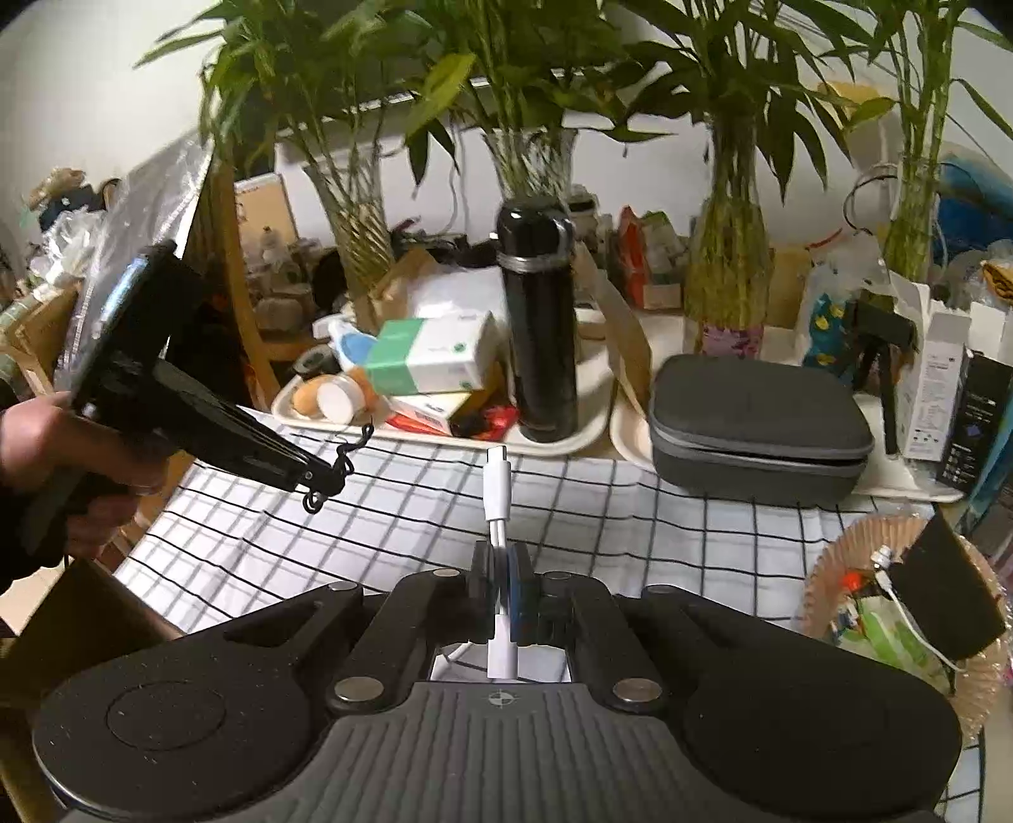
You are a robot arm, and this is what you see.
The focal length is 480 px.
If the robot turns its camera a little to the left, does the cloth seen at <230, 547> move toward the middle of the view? yes
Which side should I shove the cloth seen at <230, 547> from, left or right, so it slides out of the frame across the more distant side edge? left
